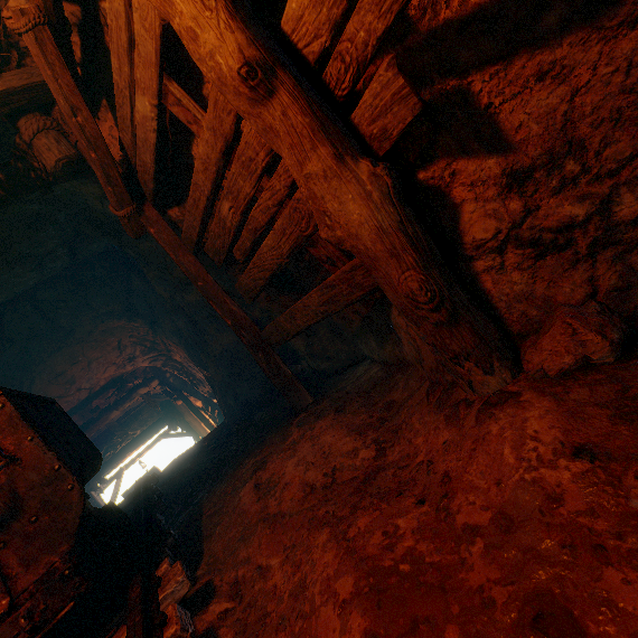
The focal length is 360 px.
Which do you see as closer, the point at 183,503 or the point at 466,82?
the point at 466,82

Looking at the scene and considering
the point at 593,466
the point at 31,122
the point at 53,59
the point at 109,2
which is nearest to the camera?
the point at 593,466

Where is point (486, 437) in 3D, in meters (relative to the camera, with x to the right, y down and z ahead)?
(0.70, 0.50, 1.53)

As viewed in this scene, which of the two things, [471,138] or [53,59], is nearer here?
[471,138]

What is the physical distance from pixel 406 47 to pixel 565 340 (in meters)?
1.37

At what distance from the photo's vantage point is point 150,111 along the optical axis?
2.71 m

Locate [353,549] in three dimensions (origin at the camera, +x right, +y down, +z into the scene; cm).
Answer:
(15, 102, 161)

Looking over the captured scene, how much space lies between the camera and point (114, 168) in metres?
3.36

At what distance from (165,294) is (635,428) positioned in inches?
279

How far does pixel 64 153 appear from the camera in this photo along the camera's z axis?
354 cm

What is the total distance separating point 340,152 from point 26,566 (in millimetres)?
2555

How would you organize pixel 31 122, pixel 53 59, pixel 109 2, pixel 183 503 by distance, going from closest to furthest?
pixel 109 2 → pixel 53 59 → pixel 31 122 → pixel 183 503

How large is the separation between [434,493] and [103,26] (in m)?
4.18

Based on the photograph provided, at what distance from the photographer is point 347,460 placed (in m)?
2.48

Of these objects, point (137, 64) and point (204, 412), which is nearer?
point (137, 64)

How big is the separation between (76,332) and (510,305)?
955cm

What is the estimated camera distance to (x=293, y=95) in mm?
1523

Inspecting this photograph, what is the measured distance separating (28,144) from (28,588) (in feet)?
12.5

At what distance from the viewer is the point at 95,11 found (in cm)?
287

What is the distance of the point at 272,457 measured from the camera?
3123 mm

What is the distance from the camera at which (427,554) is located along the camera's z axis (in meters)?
1.32

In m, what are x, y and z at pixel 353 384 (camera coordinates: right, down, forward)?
(0.34, 0.66, 3.65)

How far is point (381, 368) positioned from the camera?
3467 mm
